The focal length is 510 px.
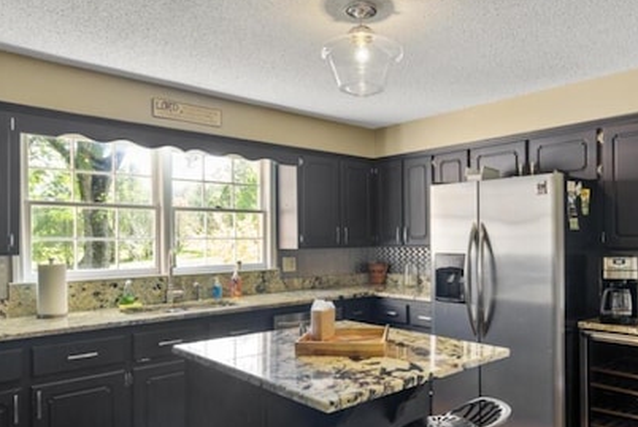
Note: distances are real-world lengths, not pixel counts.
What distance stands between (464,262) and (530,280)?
1.74ft

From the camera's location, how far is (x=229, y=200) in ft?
14.4

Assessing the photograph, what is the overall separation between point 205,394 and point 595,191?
2729mm

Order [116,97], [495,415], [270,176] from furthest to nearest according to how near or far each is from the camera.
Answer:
[270,176]
[116,97]
[495,415]

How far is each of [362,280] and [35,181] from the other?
2.89 m

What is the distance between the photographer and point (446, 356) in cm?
194

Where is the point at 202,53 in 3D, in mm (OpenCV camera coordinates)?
(-652, -911, 3078)

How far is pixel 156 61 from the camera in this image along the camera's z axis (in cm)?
324

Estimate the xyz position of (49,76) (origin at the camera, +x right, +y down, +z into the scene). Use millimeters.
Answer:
(-1594, -810, 3321)

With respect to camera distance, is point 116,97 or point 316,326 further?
point 116,97

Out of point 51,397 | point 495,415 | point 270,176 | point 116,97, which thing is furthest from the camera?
point 270,176

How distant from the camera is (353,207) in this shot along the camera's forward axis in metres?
4.83

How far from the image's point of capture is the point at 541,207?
2963mm

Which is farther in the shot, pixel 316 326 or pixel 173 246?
pixel 173 246

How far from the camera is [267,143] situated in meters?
4.31

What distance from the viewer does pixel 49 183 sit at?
3.58 meters

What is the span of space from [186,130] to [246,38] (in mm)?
1235

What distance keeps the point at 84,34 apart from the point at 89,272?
1599mm

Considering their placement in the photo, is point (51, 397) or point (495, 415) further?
point (51, 397)

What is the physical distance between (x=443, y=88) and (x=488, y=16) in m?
1.18

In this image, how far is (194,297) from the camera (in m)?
4.04

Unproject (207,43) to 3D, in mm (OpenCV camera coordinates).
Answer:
(-594, -918, 2926)

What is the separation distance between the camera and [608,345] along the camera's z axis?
3043 mm
